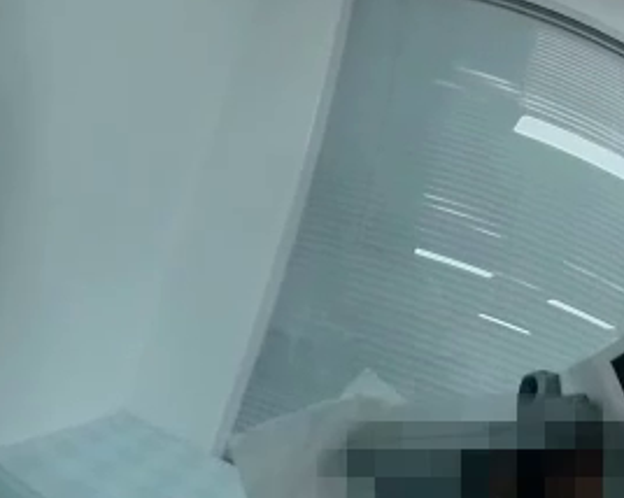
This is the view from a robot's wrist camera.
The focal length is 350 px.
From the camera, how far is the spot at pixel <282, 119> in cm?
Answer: approximately 103.9 cm
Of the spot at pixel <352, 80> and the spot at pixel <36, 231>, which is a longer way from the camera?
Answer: the spot at pixel <352, 80>
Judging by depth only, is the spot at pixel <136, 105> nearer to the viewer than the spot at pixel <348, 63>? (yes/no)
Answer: yes
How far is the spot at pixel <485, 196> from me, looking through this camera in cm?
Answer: approximately 98.6 cm
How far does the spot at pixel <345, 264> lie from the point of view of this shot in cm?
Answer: approximately 93.6 cm
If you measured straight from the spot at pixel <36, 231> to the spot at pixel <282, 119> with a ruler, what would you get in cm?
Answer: approximately 75.4 cm
